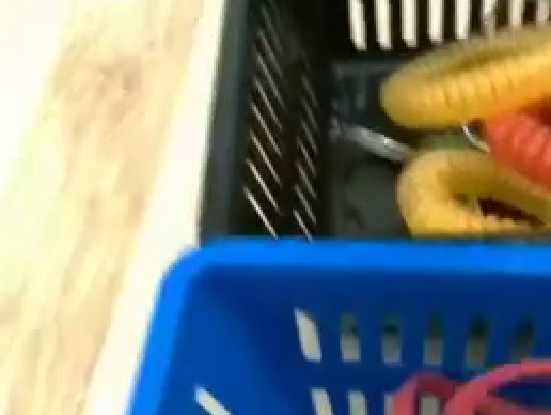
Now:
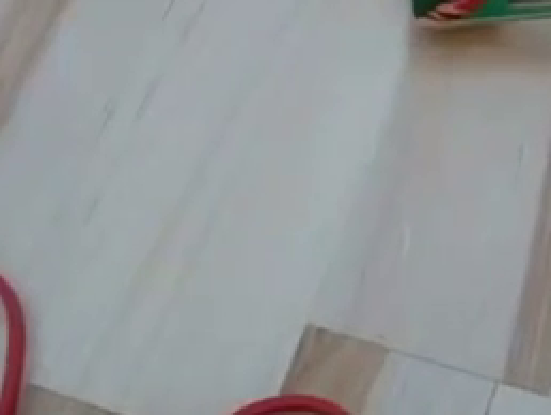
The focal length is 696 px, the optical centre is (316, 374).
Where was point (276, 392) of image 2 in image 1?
out of view
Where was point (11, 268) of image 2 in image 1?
out of view
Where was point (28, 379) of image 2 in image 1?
out of view
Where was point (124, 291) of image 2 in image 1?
out of view
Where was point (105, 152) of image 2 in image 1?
out of view
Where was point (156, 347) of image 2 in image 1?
out of view
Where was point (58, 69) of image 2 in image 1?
out of view
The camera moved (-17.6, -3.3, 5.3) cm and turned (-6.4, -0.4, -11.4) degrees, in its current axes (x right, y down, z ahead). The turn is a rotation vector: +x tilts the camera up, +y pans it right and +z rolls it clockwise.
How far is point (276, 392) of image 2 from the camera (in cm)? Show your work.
Match in image 1: out of view, so can't triangulate
Estimated depth ≈ 11.6 cm
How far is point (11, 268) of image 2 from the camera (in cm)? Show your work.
Match in image 1: out of view, so can't triangulate
Estimated depth ≈ 12.7 cm
